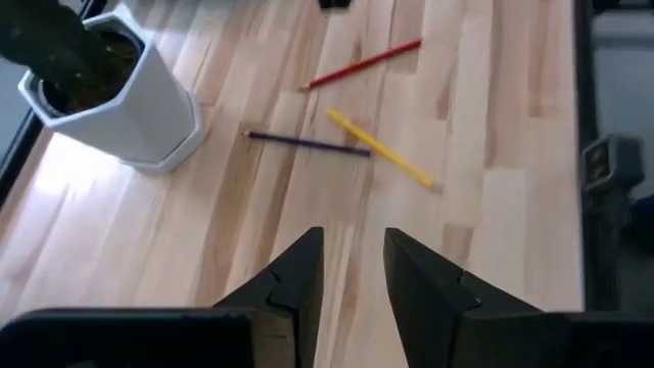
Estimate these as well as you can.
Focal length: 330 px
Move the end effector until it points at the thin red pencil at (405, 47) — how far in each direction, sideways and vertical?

Right 9.0 cm / up 8.0 cm.

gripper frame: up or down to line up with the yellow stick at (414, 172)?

Down.

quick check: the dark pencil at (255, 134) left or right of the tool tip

Left.

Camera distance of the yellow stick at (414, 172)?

38.6 cm.

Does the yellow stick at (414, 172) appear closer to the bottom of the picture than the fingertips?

No.

